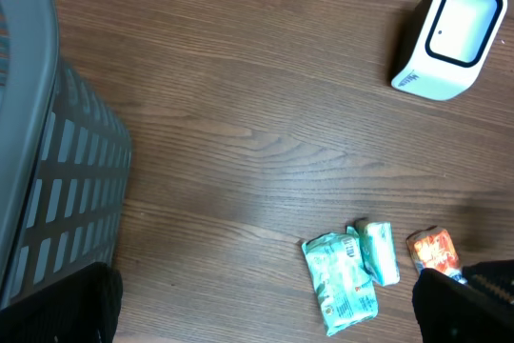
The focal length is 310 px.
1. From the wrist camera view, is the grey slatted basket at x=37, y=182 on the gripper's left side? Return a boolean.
True
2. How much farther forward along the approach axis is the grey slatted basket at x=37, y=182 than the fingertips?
7.1 cm.
